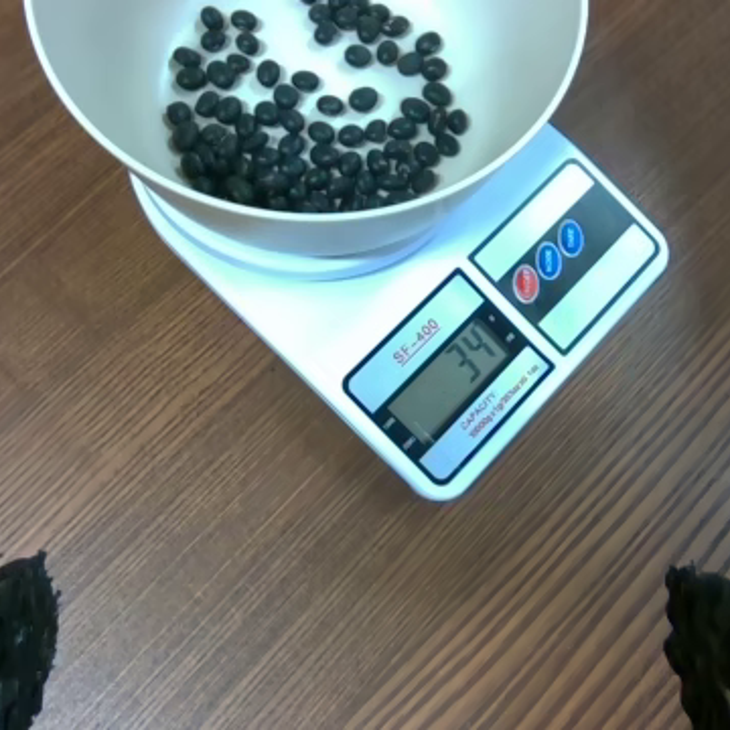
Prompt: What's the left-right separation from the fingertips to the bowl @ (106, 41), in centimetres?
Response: 8.9 centimetres to the left

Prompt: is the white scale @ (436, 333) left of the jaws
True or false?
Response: false

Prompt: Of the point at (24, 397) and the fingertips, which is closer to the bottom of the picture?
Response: the fingertips

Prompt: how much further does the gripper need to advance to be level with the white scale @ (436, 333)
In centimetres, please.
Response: 16.5 centimetres

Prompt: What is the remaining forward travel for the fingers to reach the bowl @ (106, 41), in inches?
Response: 6.7 inches

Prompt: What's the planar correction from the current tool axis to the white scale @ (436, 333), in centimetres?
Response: 2.4 centimetres to the right and 2.9 centimetres down

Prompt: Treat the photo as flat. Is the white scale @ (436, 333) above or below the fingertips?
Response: above

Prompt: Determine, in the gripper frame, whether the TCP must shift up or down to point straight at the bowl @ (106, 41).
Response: up

